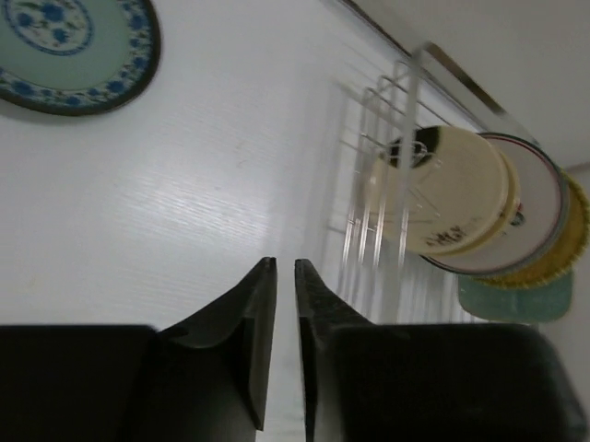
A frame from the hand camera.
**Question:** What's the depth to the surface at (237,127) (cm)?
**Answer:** 34.7 cm

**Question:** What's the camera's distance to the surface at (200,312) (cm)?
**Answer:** 9.0 cm

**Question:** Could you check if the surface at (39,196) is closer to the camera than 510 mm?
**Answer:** yes

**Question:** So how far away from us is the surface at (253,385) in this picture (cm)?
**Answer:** 9.1 cm

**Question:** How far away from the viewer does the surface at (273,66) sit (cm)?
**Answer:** 37.9 cm

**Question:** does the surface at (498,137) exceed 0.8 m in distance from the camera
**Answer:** no

